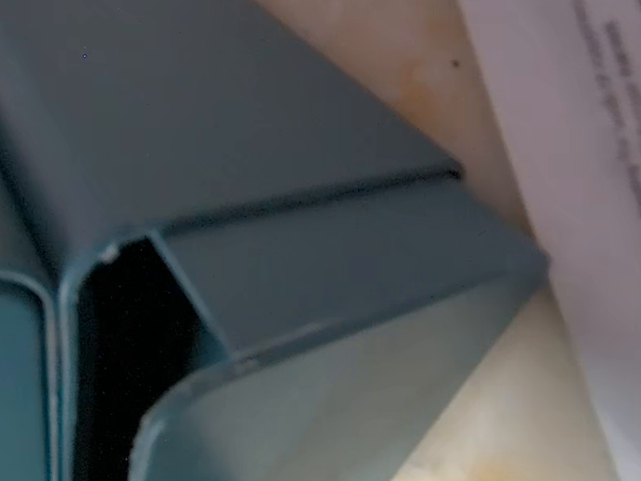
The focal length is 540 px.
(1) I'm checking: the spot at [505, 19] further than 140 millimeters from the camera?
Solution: no
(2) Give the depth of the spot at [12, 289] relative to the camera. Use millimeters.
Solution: It's roughly 55 millimeters from the lens.
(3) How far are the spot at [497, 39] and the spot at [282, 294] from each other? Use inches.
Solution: About 2.3 inches.
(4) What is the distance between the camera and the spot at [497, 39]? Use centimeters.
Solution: The camera is 9.9 centimeters from the spot at [497, 39].
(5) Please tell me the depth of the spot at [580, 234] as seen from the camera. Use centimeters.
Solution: Close to 9.4 centimeters.
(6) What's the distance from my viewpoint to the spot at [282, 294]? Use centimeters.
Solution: Its depth is about 6.5 centimeters.
